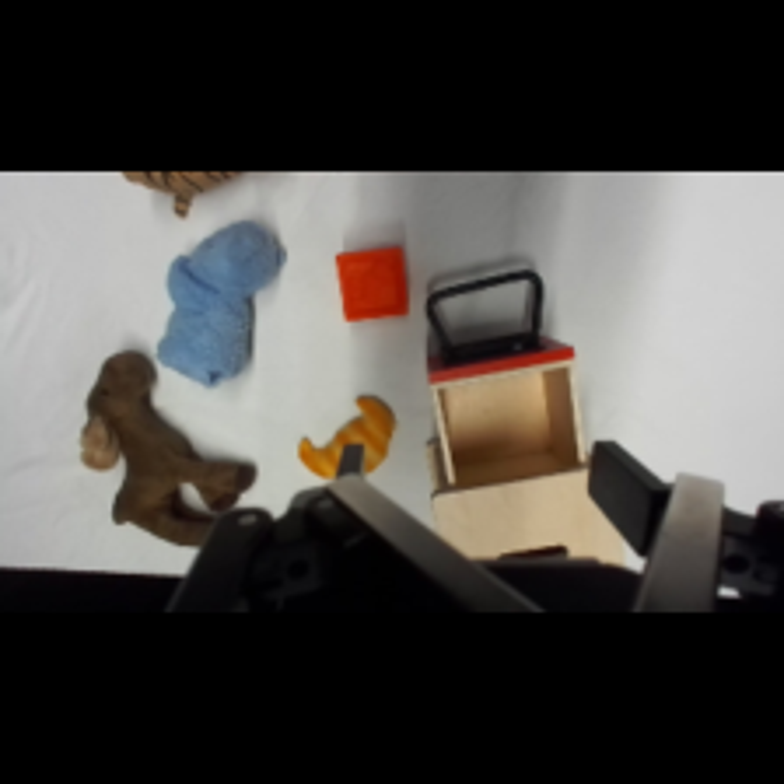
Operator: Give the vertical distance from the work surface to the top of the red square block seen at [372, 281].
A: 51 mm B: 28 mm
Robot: A: 51 mm
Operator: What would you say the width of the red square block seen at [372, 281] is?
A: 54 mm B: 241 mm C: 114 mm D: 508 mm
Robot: A: 54 mm
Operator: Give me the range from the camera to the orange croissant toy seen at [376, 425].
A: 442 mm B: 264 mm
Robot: A: 442 mm
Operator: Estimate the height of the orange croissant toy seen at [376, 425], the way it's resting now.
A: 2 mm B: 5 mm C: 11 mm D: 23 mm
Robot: D: 23 mm
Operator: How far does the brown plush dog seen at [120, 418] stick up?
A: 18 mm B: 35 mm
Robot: B: 35 mm
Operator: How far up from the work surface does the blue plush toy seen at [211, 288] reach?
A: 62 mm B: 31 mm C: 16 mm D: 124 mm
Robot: A: 62 mm
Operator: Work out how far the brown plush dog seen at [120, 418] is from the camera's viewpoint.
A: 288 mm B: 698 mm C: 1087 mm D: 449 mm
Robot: D: 449 mm
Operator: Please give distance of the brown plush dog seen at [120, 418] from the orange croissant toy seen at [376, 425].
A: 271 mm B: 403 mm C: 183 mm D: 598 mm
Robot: A: 271 mm
